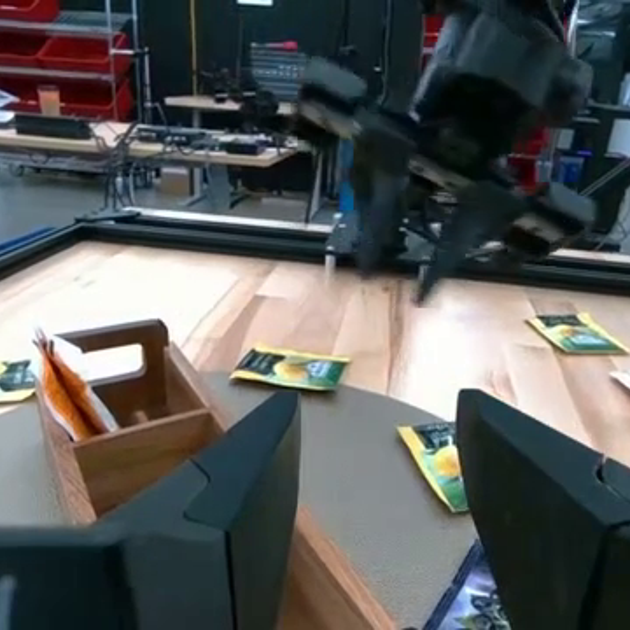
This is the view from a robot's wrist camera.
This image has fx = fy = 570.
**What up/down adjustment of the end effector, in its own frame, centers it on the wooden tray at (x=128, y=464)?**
0.097 m down

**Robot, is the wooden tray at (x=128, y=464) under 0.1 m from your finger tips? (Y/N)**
N

